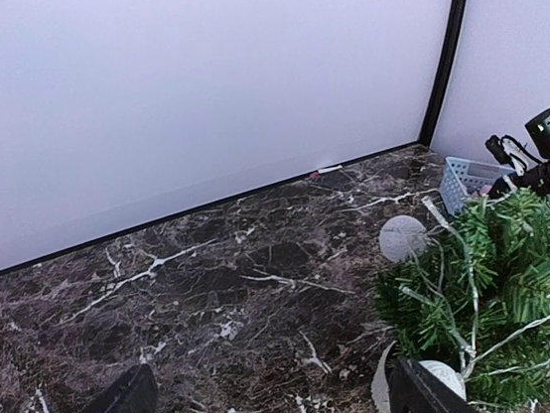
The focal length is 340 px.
How far does the spot at pixel (531, 205) lie from the point of view of this shot? -> The spot at pixel (531, 205) has a depth from the camera of 19.7 centimeters.
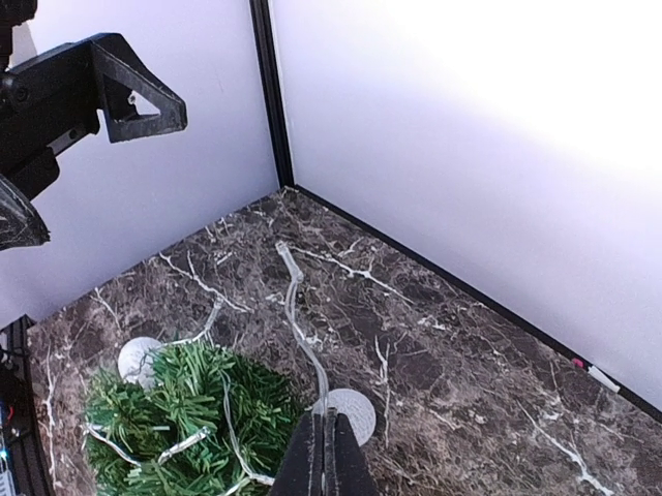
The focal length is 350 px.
How far does the spot at pixel (66, 437) lie from the point of view of this shot? -> The spot at pixel (66, 437) has a depth from the camera of 38.5 centimeters.
